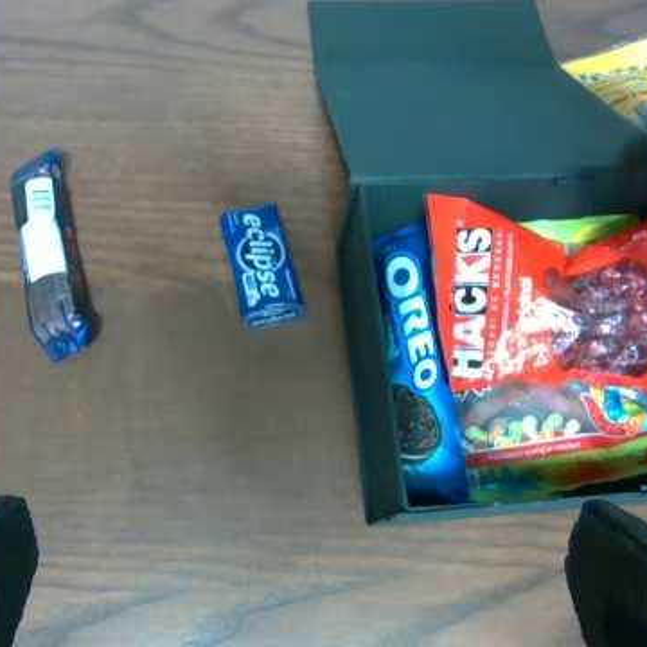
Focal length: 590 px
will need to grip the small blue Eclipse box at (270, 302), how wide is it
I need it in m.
0.037 m
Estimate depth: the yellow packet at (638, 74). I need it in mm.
450 mm
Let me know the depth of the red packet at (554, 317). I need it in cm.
33.5 cm
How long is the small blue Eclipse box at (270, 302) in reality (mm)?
78 mm
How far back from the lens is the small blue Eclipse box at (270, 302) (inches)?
14.1 in
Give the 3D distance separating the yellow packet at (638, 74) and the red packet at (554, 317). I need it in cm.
25.2 cm
